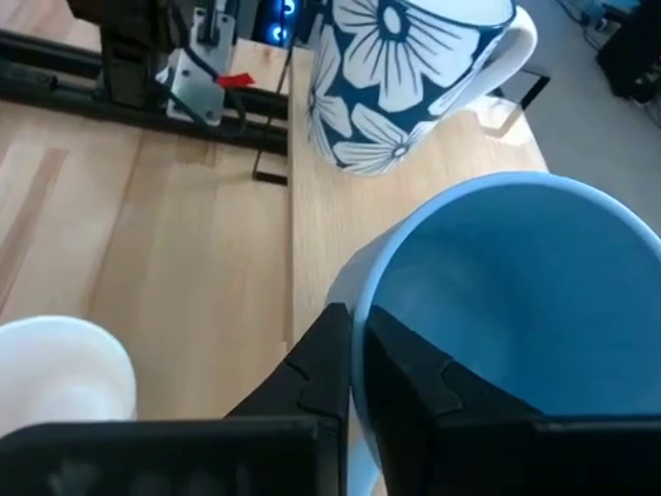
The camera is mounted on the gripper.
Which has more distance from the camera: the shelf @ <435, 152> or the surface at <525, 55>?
The shelf @ <435, 152>.
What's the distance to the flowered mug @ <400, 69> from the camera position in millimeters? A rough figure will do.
199 mm.
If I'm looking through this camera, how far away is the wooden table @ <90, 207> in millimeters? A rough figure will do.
364 mm.
